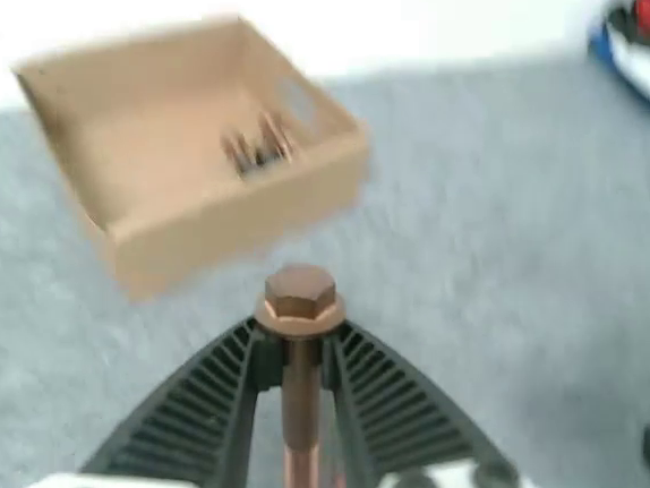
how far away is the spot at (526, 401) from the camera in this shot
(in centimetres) 32.8 centimeters
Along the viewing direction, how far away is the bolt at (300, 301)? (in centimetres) 11.8 centimeters
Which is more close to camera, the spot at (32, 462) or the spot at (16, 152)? the spot at (32, 462)
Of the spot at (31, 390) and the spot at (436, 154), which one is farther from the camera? the spot at (436, 154)
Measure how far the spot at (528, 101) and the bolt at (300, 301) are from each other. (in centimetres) 51.6 centimeters
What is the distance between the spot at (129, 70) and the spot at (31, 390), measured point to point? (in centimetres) 26.0 centimeters
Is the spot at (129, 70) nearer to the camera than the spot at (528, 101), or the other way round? the spot at (129, 70)
